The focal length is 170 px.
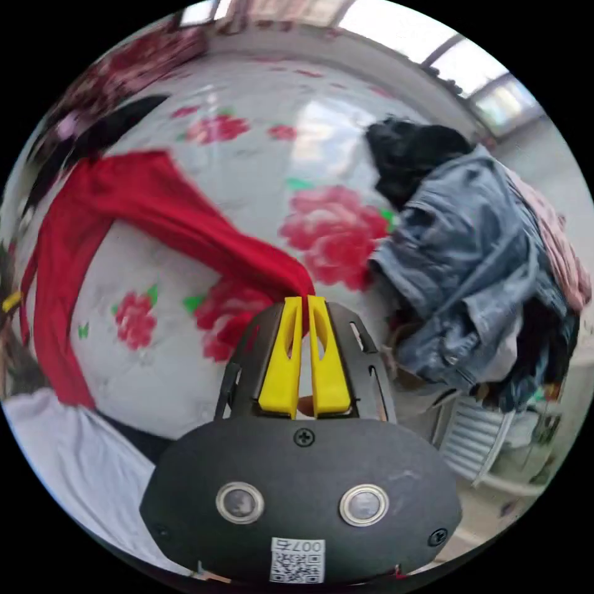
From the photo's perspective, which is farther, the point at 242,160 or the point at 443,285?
the point at 242,160

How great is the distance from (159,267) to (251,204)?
0.172m

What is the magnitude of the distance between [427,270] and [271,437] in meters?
0.234

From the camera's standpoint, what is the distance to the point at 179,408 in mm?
183

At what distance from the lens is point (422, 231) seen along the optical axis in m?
0.184

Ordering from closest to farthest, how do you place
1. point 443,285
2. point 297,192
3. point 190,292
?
1. point 443,285
2. point 190,292
3. point 297,192

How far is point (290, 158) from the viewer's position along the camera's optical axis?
28.0 centimetres

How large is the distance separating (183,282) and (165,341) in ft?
0.287

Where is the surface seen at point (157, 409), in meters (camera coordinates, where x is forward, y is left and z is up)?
(0.174, 0.207, -0.164)

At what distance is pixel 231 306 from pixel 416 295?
242mm

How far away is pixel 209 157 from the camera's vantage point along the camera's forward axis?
24.7 centimetres

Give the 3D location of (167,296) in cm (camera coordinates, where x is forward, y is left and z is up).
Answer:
(20.8, 18.5, 0.2)

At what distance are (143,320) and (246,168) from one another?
304 millimetres

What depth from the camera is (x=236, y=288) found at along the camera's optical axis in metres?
0.230

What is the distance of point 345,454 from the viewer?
0.036m

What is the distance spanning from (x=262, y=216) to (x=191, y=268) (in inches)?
5.17

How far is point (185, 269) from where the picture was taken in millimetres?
217

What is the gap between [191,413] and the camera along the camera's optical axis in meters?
0.186

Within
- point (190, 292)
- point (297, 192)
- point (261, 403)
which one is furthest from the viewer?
point (297, 192)

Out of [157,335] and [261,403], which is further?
[157,335]

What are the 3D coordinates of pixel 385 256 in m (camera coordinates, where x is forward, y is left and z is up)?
(0.211, -0.118, 0.054)

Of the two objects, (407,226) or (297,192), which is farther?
(297,192)

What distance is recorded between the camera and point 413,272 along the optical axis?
0.194 m
